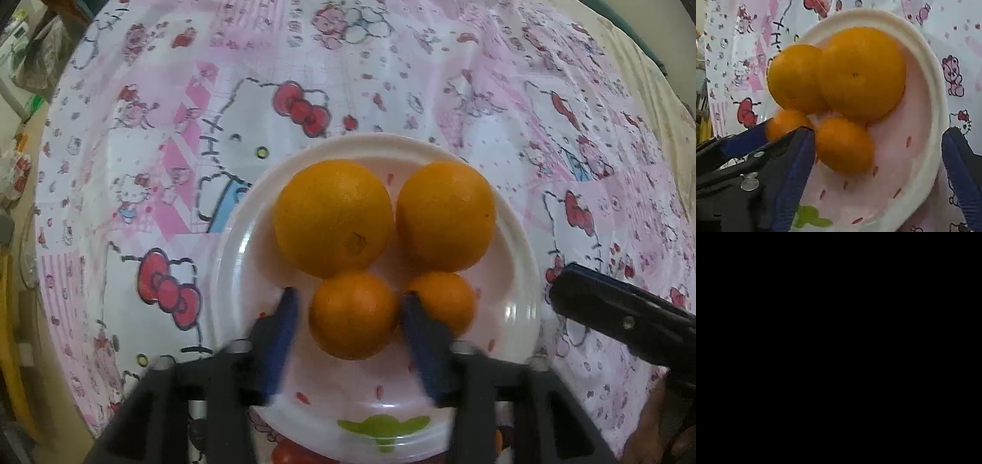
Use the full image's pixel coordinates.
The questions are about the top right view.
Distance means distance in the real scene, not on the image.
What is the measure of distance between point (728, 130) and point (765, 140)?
0.408ft

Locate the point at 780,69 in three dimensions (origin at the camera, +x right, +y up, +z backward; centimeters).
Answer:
(-5.0, 3.8, -21.2)

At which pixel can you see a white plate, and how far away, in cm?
[932, 78], 15.2 cm

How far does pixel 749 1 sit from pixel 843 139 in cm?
29.6

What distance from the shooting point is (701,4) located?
2211 millimetres

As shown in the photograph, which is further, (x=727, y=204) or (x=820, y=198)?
(x=820, y=198)

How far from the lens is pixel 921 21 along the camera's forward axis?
17.8cm

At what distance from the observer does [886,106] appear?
0.175m

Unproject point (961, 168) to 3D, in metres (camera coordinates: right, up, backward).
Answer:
(0.044, -0.021, -0.088)

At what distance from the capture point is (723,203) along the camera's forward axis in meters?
0.074

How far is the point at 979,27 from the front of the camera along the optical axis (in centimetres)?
14.4

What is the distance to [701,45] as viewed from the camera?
1.758 m

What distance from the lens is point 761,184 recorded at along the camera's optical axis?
0.085 meters

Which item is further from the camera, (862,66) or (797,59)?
(797,59)

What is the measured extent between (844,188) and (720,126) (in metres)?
0.300

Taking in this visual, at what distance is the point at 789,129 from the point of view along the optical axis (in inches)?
8.21

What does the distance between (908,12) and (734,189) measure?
174 mm

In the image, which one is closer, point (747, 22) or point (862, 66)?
point (862, 66)
